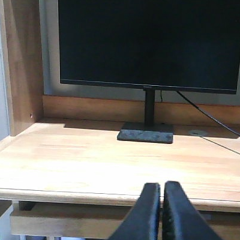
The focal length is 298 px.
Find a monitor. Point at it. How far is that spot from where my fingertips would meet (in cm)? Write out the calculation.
Where the fingertips would meet: at (165, 202), depth ≈ 12.0 cm
Monitor: at (151, 40), depth ≈ 86.6 cm
Forward = object depth - fingertip depth = 86.6 - 12.0 = 74.6 cm
Right of the fingertips ≈ -4.0 cm
Down from the fingertips ≈ -28.6 cm
Distance = √(forward² + right² + down²) = √(74.6² + (-4.0)² + (-28.6)²) = 80.0 cm
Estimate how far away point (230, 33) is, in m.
0.850
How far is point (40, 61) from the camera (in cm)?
100.4
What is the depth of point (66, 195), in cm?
59.5
